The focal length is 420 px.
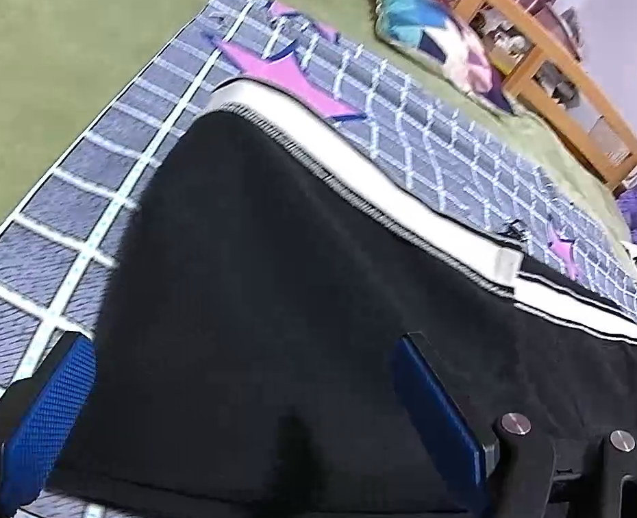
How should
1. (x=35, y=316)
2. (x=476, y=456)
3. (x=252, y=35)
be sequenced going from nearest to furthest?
(x=476, y=456) → (x=35, y=316) → (x=252, y=35)

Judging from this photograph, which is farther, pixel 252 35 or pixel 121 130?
pixel 252 35

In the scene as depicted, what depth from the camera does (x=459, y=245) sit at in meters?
0.29

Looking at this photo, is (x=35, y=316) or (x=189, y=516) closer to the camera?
(x=189, y=516)

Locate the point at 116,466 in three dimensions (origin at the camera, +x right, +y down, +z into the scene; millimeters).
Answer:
(-62, 70, 115)

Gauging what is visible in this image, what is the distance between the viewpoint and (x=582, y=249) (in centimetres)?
63.1

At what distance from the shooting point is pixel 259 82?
0.840 ft

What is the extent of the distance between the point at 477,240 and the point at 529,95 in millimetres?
1143

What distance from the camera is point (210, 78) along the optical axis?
0.32 metres

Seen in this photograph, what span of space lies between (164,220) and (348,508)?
0.14 m

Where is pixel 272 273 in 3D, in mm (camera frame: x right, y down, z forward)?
(-20, 7, 185)

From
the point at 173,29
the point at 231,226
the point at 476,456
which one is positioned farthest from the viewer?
the point at 173,29

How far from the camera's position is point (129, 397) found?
131 millimetres

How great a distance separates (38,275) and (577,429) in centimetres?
41.6

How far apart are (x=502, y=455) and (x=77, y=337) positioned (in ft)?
0.35

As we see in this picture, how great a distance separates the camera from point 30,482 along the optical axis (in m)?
0.06

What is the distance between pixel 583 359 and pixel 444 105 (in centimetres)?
43.3

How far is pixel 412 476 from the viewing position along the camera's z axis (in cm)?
15.6

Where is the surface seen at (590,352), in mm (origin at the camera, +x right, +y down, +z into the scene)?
(314, 110, 401)

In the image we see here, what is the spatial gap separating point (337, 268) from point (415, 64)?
686mm

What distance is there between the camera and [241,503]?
0.13 metres

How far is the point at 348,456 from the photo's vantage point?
0.15 meters

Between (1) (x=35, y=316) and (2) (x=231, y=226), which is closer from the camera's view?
(1) (x=35, y=316)
